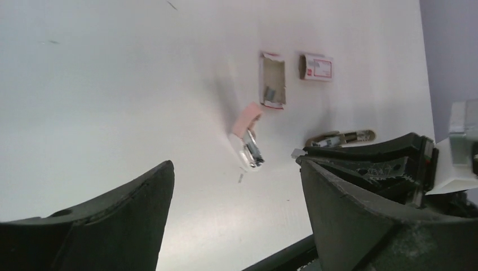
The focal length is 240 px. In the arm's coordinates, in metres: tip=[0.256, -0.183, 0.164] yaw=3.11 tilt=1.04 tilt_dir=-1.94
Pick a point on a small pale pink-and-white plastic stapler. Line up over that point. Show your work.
Small pale pink-and-white plastic stapler: pixel (241, 136)
Spot straight below the gripper: (171, 160)
Gap right in the picture: about 0.080 m
Gap up in the picture: about 0.028 m
Picture right, in the arm's axes = (cos(yaw), sin(yaw)) = (cos(3.11), sin(3.11)) = (-1.000, 0.032)
Picture up, in the arm's axes = (-sin(yaw), cos(yaw)) = (-0.032, -1.000)
Move = gap right * picture right + gap up * picture up = 0.080 * (-1.000, 0.032) + 0.028 * (-0.032, -1.000) = (-0.081, -0.025) m
New position = tip + move = (0.256, -0.183) + (-0.081, -0.025) = (0.175, -0.208) m
Length of the move = sqrt((-0.081)^2 + (-0.025)^2) = 0.085 m
Lined up already (within 0.02 m)? 0.085 >= 0.02, so no
